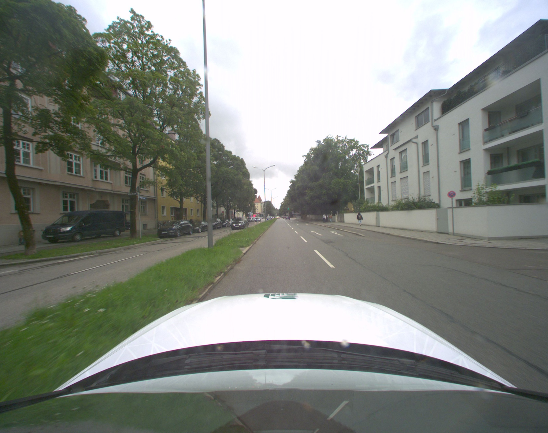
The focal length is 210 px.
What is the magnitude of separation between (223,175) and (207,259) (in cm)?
2633

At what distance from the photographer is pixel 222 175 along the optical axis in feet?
99.4

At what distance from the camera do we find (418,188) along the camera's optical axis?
20190 mm

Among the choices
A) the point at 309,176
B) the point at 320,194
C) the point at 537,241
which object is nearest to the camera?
the point at 537,241

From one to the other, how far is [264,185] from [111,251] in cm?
2655

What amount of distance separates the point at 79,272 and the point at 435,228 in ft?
60.9

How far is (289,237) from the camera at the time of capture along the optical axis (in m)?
15.0

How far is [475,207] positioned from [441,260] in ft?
23.6

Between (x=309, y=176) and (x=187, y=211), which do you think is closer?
(x=187, y=211)

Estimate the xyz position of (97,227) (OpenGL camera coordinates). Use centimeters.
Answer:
(-1540, -105, -1749)

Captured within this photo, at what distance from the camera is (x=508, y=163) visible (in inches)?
538

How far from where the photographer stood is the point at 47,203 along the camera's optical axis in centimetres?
1720

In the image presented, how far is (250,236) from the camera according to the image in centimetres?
1195

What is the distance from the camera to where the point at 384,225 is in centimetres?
2077

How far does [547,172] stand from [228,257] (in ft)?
54.0

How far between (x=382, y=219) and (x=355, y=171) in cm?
2975

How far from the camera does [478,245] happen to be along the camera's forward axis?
30.9ft

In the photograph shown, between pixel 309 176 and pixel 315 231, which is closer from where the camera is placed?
pixel 315 231

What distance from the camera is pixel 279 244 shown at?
1120 centimetres

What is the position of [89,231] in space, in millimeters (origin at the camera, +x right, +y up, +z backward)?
(-15313, -1298, -16659)

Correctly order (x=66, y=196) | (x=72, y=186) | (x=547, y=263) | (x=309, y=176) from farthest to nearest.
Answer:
1. (x=309, y=176)
2. (x=66, y=196)
3. (x=72, y=186)
4. (x=547, y=263)

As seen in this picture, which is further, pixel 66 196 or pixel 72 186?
pixel 66 196

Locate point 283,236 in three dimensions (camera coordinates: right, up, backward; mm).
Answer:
(443, -1571, -15270)
